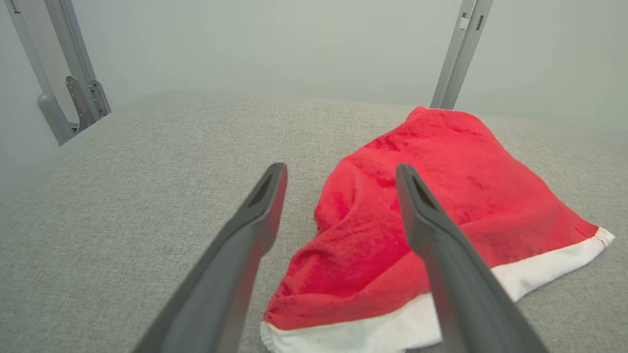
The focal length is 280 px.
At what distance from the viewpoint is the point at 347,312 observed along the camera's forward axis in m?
0.145

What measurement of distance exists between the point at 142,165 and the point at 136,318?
0.165 metres

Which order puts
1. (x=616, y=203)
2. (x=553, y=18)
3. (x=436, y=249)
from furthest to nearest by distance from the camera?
(x=553, y=18), (x=616, y=203), (x=436, y=249)

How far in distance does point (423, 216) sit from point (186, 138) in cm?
31.7

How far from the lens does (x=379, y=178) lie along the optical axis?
0.206 m

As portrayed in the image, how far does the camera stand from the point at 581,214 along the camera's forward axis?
0.834 ft

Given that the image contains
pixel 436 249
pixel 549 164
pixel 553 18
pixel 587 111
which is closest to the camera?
pixel 436 249

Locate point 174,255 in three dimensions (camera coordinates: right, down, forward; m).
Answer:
(-0.103, 0.059, 0.210)

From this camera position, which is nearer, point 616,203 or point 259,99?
point 616,203

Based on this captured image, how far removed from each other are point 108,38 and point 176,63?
0.184 metres

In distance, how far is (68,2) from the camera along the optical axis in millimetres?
663

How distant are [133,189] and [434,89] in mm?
742

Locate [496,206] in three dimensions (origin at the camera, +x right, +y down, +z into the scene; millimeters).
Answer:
(141, 24, 201)

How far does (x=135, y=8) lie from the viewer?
0.664 meters

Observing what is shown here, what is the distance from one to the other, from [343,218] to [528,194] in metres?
0.176

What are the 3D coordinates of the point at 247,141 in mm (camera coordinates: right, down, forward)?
(-79, -43, 329)

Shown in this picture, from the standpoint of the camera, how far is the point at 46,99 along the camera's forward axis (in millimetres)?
678

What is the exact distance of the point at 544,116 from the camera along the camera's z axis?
0.748m

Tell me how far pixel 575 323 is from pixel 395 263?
151mm

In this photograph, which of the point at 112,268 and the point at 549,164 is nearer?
the point at 112,268

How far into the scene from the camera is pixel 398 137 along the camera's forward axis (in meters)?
0.252

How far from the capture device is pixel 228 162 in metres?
0.294
